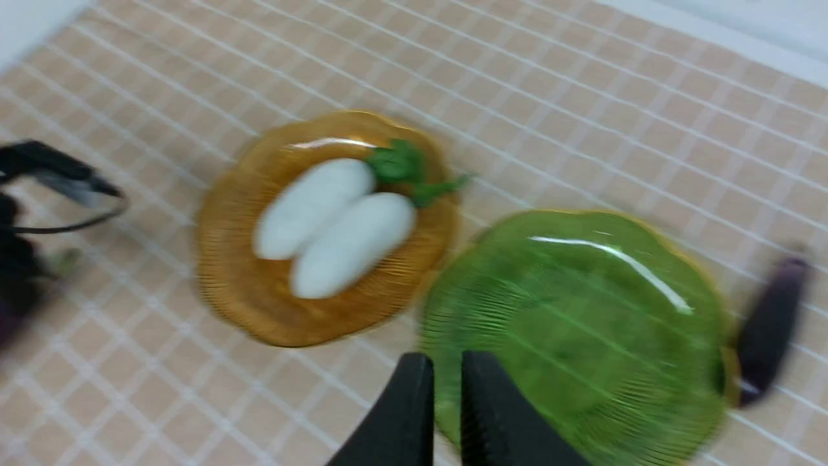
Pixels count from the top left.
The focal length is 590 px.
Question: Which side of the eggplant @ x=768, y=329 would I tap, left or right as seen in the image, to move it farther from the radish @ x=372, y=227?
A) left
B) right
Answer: A

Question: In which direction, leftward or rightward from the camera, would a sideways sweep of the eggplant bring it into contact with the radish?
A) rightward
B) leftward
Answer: B

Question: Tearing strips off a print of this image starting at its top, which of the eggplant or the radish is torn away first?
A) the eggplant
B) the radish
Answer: B

